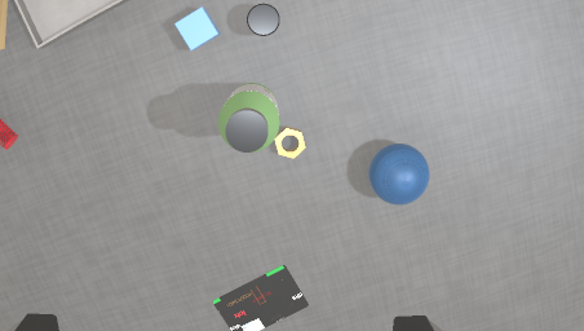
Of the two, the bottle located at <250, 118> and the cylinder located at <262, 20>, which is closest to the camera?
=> Going with the bottle.
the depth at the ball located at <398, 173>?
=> 48.8 cm or so.
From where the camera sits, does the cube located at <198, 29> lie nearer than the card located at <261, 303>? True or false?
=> True
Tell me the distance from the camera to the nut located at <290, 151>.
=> Estimated at 52.4 cm.
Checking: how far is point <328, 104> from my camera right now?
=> Roughly 52.8 cm from the viewpoint.
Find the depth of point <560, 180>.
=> Point <560, 180> sits about 55.4 cm away.
